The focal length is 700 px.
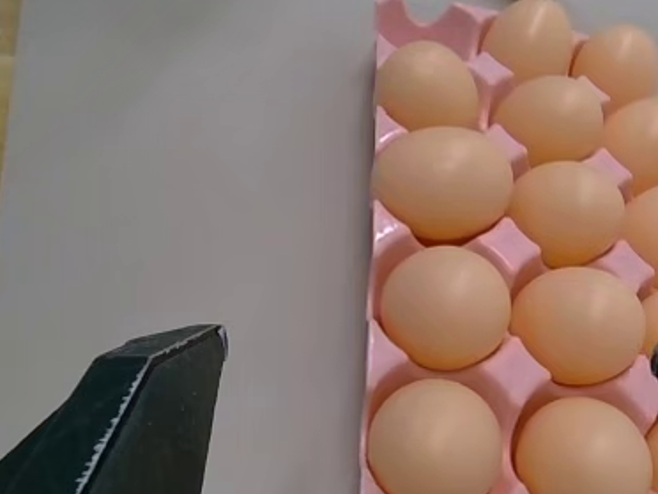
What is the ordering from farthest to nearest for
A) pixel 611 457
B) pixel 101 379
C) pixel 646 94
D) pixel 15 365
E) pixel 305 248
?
pixel 646 94, pixel 305 248, pixel 15 365, pixel 611 457, pixel 101 379

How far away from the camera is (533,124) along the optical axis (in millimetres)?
269

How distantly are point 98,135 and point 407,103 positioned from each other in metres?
0.117

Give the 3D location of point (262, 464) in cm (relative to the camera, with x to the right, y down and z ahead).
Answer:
(-2.0, 6.7, 21.4)

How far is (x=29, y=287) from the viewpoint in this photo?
0.236m

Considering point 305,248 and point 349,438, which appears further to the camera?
point 305,248

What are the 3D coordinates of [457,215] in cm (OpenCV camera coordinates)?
(4.3, -1.1, 23.4)

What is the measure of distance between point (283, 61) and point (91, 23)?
3.17 inches

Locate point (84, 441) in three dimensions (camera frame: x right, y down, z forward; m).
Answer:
(-0.022, 0.018, 0.065)

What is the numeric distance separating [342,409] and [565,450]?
74 millimetres

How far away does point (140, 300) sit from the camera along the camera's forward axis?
0.240 metres

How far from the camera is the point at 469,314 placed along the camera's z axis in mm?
205

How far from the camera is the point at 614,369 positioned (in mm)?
211

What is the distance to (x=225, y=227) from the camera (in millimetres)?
263

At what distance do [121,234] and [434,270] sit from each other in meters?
0.112

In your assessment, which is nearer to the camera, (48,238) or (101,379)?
(101,379)

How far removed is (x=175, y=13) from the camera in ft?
1.062

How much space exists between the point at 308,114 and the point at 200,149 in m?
0.051

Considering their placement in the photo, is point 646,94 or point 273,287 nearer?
point 273,287

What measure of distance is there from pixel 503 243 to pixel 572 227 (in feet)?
0.083

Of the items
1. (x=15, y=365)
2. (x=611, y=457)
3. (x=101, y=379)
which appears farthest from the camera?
(x=15, y=365)

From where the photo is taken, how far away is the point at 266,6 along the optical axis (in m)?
0.339

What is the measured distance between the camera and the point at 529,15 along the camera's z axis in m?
0.306
